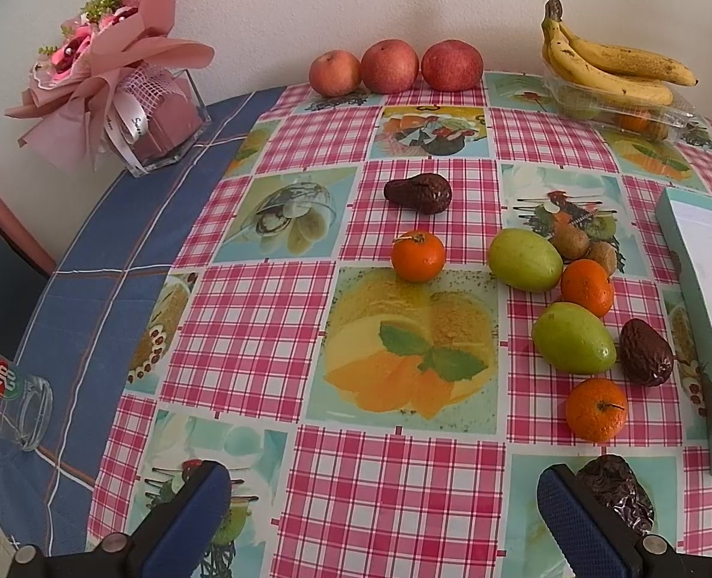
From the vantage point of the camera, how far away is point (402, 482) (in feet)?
0.59

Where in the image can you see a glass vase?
(177, 129)

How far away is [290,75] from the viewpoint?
53.1 cm

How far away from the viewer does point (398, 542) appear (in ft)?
0.52

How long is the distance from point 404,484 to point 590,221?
0.818 ft

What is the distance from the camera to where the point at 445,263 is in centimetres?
26.1

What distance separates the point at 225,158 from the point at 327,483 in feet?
1.31

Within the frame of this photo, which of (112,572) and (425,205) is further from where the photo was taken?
(425,205)

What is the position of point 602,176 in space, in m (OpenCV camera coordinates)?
(0.225, -0.117, 0.280)

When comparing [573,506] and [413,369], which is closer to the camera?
[573,506]

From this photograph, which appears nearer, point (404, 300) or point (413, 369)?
point (413, 369)

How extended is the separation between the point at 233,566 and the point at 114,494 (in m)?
0.12

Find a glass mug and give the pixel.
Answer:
(1, 402)

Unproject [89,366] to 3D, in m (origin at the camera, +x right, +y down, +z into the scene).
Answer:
(-0.264, 0.062, 0.290)

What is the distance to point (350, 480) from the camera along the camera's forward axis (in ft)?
0.61

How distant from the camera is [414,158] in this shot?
0.34 m

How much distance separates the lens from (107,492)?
20.8 centimetres

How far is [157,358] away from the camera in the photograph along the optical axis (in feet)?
0.89

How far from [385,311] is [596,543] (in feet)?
0.65
